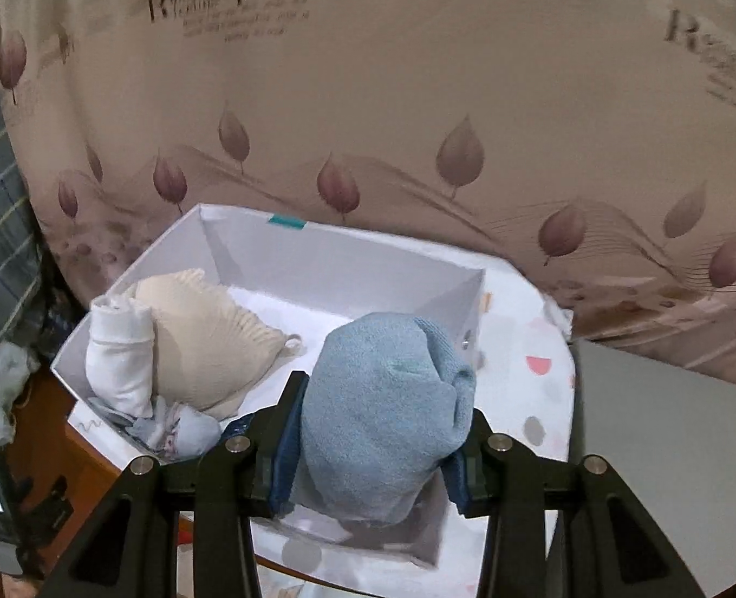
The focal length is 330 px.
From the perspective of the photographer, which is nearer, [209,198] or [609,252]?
[609,252]

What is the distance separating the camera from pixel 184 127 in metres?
0.37

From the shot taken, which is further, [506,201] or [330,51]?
[506,201]

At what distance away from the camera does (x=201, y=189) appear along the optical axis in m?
0.44

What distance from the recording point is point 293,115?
344mm

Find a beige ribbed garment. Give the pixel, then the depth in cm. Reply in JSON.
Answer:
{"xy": [208, 344], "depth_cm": 25.8}

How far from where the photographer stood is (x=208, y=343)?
258mm

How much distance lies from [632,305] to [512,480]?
1.627 ft

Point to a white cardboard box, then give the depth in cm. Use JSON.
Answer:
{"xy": [316, 262], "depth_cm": 31.3}

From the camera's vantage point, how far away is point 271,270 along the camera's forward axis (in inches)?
13.12

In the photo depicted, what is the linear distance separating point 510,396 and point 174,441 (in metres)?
0.31

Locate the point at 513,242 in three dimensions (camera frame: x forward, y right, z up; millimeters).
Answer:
(405, 191, 73)

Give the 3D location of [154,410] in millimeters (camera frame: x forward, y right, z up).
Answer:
(215, -169, -89)

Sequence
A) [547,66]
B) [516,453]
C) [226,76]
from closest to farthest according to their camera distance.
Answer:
[516,453], [547,66], [226,76]

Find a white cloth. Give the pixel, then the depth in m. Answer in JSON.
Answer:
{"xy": [533, 392], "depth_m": 0.314}

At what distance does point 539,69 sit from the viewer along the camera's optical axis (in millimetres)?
228

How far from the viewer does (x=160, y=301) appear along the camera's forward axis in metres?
0.24

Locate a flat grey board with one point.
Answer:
(657, 468)

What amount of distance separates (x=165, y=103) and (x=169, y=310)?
32.1 cm

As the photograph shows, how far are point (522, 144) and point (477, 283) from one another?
0.17m

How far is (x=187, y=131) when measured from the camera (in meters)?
0.38
